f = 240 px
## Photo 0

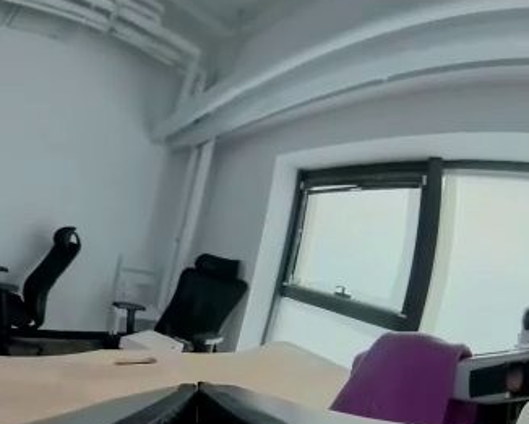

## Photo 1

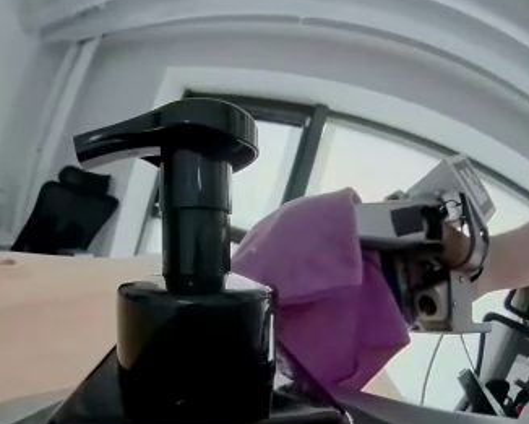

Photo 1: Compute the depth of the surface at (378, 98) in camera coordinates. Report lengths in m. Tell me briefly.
Approximately 1.26 metres.

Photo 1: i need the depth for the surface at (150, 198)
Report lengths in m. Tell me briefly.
Around 1.53 metres.

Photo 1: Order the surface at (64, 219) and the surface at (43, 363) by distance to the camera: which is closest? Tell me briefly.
the surface at (43, 363)

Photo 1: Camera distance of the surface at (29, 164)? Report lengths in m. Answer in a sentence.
It's about 1.19 metres away.

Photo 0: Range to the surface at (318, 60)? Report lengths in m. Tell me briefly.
Estimated at 1.27 metres.

